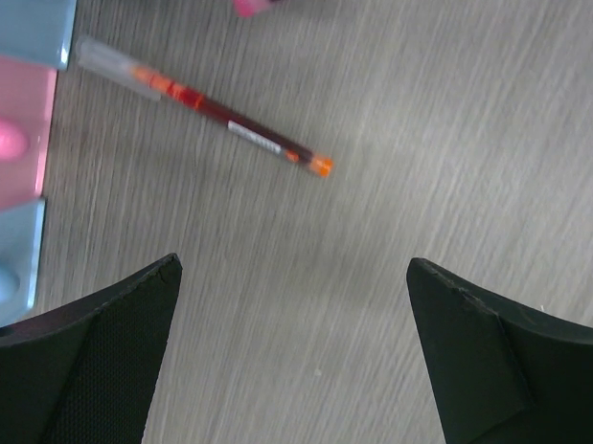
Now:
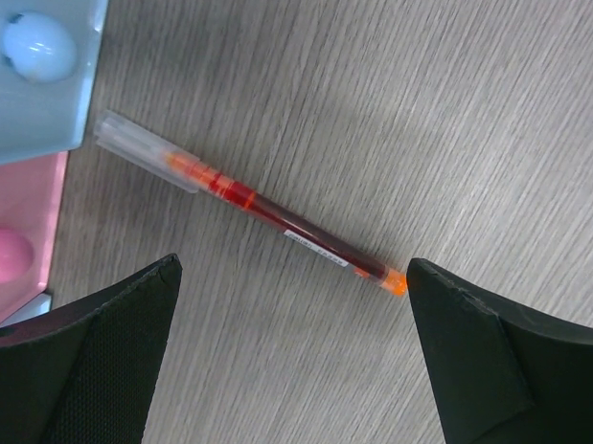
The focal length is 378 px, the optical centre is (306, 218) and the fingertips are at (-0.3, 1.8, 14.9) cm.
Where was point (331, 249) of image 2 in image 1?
[267, 137]
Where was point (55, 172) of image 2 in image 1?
[46, 91]
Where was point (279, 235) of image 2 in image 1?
[226, 133]
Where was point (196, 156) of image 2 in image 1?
[157, 69]
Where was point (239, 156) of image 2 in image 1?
[190, 68]
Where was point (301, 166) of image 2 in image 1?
[239, 74]
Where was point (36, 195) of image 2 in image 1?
[32, 102]
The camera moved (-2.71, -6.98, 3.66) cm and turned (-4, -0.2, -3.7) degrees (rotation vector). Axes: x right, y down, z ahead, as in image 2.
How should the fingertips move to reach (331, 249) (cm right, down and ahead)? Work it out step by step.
Same point in image 1: (267, 137)
Lens distortion: small
With the camera's turn undone = (267, 137) rotated by (4, 0.2, 3.7) degrees = (274, 107)
Disparity in y = 107 - 249 = -142 px
Pixels from centre = 107 - 218 = -111 px
Depth = (focal length × move down - pixels from centre × move ahead) / disparity = (378 × (-6.98) - (-111) × 3.66) / (-142) = (-2638.44 - (-406.26)) / (-142) = -2232.18 / (-142) = 15.7 cm
Right of the camera = (x - centre x) × depth / focal length = (331 - 306) × 15.7 / 378 = 1.0 cm
Down from the camera = (y - centre y) × depth / focal length = (249 - 218) × 15.7 / 378 = 1.3 cm
From the fingertips = (right, down, depth) - fingertips = (1.0, 1.3, 15.7) - (-0.3, 1.8, 14.9) = (1.3, -0.5, 0.8) cm
Is that point where the fingertips would close? maybe
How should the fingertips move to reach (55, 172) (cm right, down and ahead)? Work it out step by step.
Same point in image 1: (46, 91)
Lens distortion: small
With the camera's turn undone = (46, 91) rotated by (4, 0.2, 3.7) degrees = (50, 44)
Disparity in y = 44 - 172 = -128 px
Pixels from centre = 44 - 218 = -174 px
Depth = (focal length × move down - pixels from centre × move ahead) / disparity = (378 × (-6.98) - (-174) × 3.66) / (-128) = (-2638.44 - (-636.84)) / (-128) = -2001.6 / (-128) = 15.6 cm
Right of the camera = (x - centre x) × depth / focal length = (55 - 306) × 15.6 / 378 = -10.4 cm
Down from the camera = (y - centre y) × depth / focal length = (172 - 218) × 15.6 / 378 = -1.9 cm
From the fingertips = (right, down, depth) - fingertips = (-10.4, -1.9, 15.6) - (-0.3, 1.8, 14.9) = (-10.1, -3.7, 0.7) cm
Is that point where the fingertips would close? no
